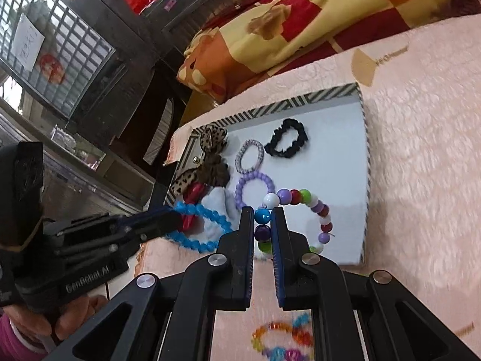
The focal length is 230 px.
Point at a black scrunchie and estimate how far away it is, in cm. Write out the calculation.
Pixel: (289, 123)
Opposite edges: (272, 156), (301, 124)
Size in the image = sqrt((301 - 272)**2 + (156 - 124)**2) = 43 px
Physical size ~ 6.3 cm
Depth = focal length * physical size / size in the image = 230 * 6.3 / 43 = 33.7 cm
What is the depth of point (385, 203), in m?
0.214
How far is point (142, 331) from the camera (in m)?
0.043
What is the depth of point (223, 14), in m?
0.586
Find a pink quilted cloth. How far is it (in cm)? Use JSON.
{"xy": [451, 150], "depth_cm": 19.1}
